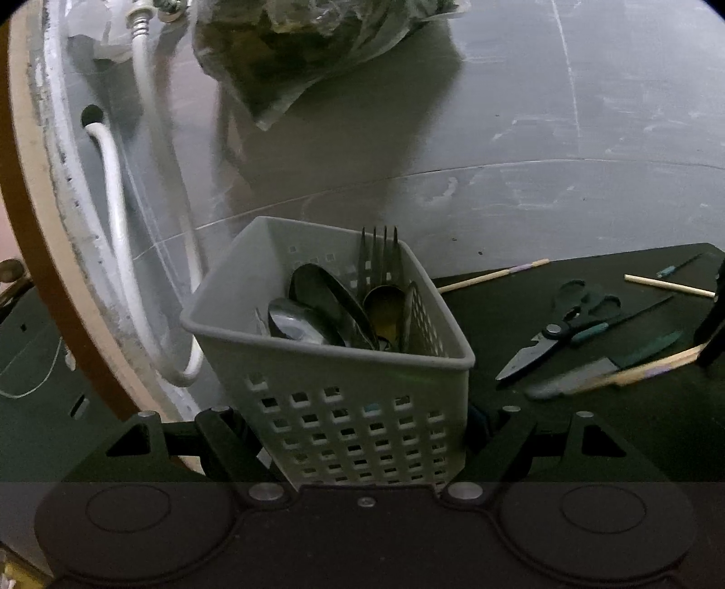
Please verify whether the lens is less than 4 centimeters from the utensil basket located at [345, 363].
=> Nope
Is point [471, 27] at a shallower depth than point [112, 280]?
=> Yep
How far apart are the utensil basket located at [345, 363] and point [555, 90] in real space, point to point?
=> 43.1 centimeters
